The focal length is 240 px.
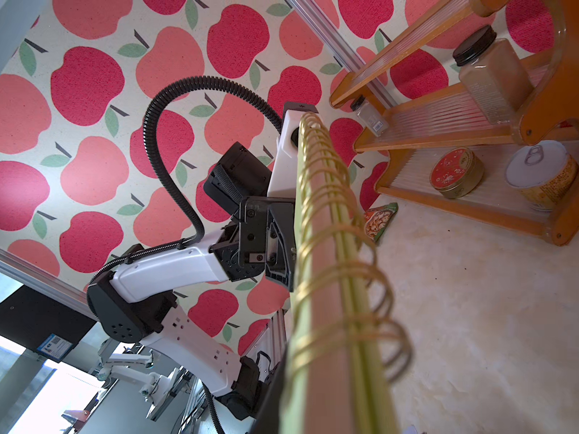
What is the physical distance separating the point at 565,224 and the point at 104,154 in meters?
0.977

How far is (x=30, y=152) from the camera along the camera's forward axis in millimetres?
706

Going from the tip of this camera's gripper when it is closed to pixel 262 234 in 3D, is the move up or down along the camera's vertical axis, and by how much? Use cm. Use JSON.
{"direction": "up", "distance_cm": 3.5}

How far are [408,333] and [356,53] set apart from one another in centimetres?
69.6

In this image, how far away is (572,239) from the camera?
0.907ft

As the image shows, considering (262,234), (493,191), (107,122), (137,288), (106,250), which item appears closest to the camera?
(262,234)

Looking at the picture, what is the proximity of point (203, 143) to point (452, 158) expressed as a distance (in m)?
0.655

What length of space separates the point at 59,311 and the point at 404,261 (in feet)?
3.543

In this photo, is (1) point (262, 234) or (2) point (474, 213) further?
(2) point (474, 213)

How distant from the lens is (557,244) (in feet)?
0.912

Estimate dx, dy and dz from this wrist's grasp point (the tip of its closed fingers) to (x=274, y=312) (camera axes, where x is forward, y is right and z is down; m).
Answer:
(0.820, -0.059, 0.278)

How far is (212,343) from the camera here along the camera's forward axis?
0.517 metres

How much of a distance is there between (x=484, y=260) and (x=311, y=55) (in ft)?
2.217

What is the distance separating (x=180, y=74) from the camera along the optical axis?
68.9 centimetres

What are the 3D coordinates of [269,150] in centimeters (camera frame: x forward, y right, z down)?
(76.2, -5.8, -19.5)

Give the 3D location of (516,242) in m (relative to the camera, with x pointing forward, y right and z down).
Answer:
(0.333, 0.342, 0.036)

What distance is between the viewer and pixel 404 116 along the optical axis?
22.46 inches

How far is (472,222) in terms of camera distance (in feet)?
1.360

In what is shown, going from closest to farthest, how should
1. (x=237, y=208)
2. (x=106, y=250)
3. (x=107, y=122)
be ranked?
(x=237, y=208), (x=107, y=122), (x=106, y=250)

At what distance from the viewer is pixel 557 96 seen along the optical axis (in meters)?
0.239

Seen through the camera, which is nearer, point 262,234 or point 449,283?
point 262,234

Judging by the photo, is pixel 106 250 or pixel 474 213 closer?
pixel 474 213

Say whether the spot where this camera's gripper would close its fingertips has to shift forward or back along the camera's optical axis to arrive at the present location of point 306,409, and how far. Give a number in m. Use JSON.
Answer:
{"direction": "back", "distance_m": 0.048}

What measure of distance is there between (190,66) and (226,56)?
10.0cm

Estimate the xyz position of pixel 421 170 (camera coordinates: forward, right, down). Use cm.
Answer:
(63.5, 36.7, -12.0)

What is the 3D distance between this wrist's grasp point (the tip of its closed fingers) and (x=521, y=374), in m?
0.322

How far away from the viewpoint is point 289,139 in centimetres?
18.2
